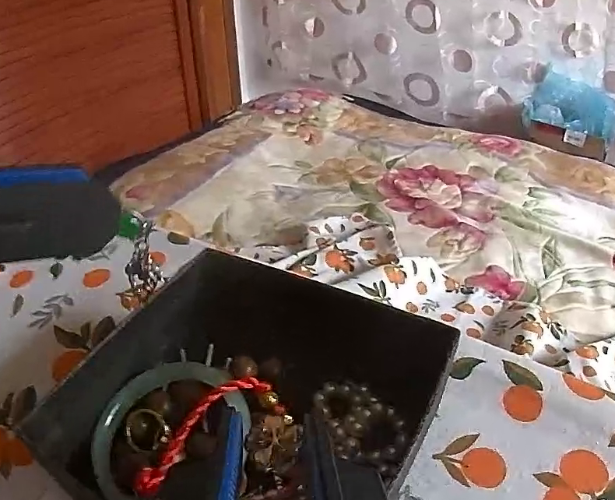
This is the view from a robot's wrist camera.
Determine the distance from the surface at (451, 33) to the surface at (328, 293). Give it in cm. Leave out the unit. 184.8
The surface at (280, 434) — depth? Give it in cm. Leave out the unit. 17.7
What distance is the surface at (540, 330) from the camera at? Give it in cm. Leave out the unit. 59.7
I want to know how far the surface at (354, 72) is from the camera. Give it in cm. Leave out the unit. 201.5
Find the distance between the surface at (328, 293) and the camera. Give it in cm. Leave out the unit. 20.4
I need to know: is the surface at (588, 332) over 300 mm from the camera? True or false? true
